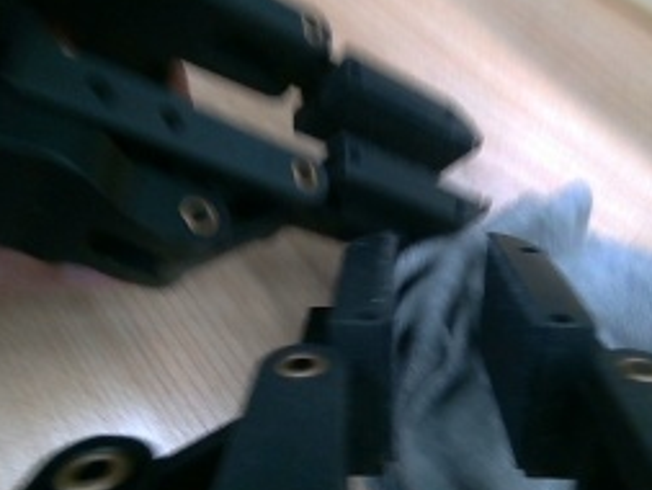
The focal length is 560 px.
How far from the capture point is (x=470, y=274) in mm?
97

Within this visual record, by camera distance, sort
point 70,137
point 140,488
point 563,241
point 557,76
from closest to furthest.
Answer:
1. point 140,488
2. point 70,137
3. point 563,241
4. point 557,76

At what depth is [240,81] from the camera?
0.12 meters

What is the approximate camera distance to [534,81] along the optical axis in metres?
0.16

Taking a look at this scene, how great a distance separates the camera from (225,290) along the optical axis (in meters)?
0.14

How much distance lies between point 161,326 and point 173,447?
0.095 feet

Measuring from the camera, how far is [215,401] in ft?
0.42

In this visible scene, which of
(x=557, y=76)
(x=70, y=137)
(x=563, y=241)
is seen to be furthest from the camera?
(x=557, y=76)

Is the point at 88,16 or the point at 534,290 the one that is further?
the point at 88,16

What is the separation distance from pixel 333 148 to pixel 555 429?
6.4 centimetres

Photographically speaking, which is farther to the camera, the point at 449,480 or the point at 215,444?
the point at 449,480

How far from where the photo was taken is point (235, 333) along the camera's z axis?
136mm

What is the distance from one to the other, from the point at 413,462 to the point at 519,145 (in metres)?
0.10

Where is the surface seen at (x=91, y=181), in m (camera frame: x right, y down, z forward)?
(-0.030, -0.008, 0.076)

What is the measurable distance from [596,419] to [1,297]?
141 mm

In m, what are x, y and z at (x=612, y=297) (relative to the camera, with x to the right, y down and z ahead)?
(0.055, 0.010, 0.101)

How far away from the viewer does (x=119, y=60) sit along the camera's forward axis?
113mm

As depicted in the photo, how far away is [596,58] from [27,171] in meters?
0.16

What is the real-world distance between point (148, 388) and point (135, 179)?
0.07 meters

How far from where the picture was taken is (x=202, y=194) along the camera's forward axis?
8.7 cm

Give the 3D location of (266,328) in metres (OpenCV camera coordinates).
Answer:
(-0.014, 0.020, 0.135)

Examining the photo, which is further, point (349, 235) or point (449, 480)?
point (349, 235)

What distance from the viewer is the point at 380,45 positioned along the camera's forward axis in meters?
0.18
